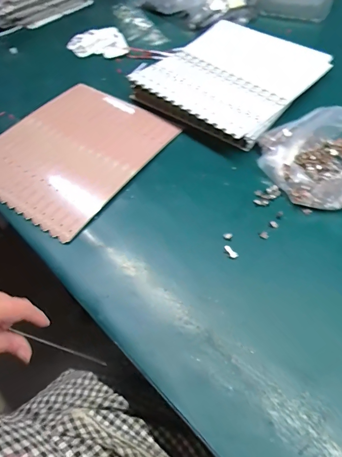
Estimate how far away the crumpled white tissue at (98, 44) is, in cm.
76.6
